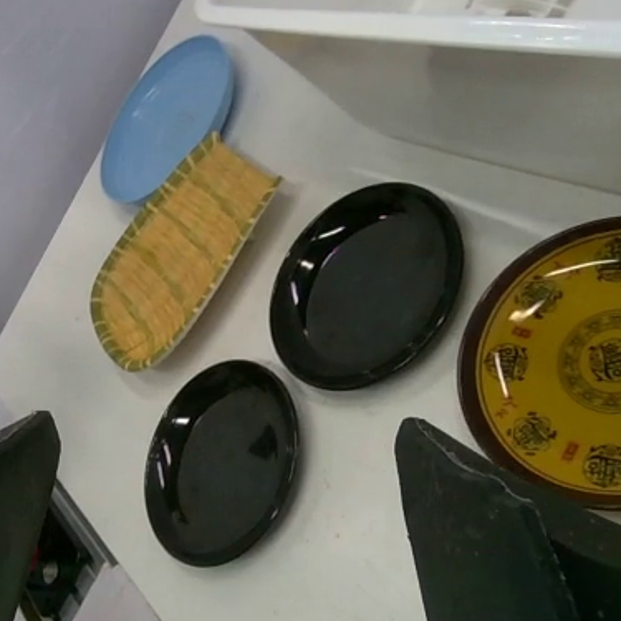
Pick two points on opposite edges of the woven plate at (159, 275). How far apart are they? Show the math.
True span ≈ 20.9 cm
Edges: (106, 352), (242, 158)
Span in pixels = √((242 - 106)² + (352 - 158)²) = 237 px
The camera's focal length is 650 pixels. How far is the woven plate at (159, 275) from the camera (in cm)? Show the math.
Distance = focal length · true span / span in pixels = 650 · 20.9 / 237 = 57.3 cm
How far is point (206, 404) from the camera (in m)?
0.50
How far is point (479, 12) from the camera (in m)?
0.43
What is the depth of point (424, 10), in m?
0.47
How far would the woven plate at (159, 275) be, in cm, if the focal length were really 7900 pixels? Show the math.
Distance = focal length · true span / span in pixels = 7900 · 20.9 / 237 = 696.7 cm
